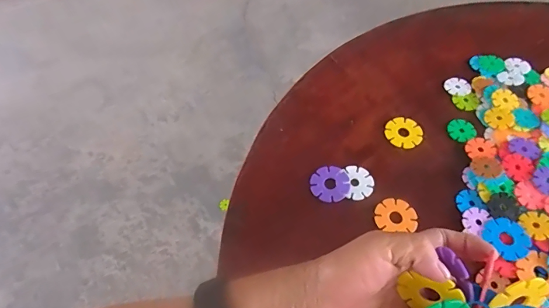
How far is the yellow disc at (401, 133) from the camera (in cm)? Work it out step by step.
Opposite edges: (383, 132), (423, 132)
Actual size ≈ 4.8 cm
Size in the image = 423 − 383 = 40 px
Focal length ≈ 370 px
Depth = focal length × actual size / size in the image = 370 × 4.8 / 40 = 44.4 cm
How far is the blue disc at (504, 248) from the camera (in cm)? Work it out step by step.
Opposite edges: (488, 220), (525, 256)
Actual size ≈ 5.2 cm
Size in the image = √((525 − 488)² + (256 − 220)²) = 52 px
Depth = focal length × actual size / size in the image = 370 × 5.2 / 52 = 37.0 cm
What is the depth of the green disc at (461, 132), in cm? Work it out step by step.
Opposite edges: (446, 130), (476, 130)
Actual size ≈ 3.6 cm
Size in the image = 476 − 446 = 30 px
Depth = focal length × actual size / size in the image = 370 × 3.6 / 30 = 44.4 cm
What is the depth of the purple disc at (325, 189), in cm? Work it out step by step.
Opposite edges: (309, 184), (350, 184)
Actual size ≈ 4.6 cm
Size in the image = 350 − 309 = 41 px
Depth = focal length × actual size / size in the image = 370 × 4.6 / 41 = 41.5 cm
